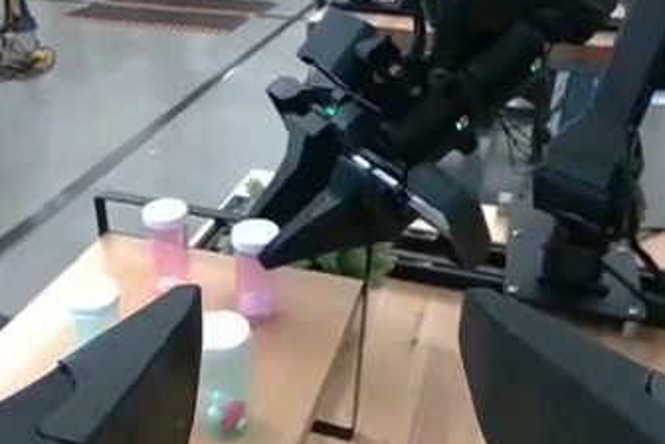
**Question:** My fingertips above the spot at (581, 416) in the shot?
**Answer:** yes

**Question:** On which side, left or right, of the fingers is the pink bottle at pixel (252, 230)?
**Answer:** left

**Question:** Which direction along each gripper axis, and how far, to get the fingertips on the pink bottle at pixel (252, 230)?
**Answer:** 3.0 cm to the left / 8.4 cm down / 24.7 cm forward

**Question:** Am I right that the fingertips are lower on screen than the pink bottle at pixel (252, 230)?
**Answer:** yes

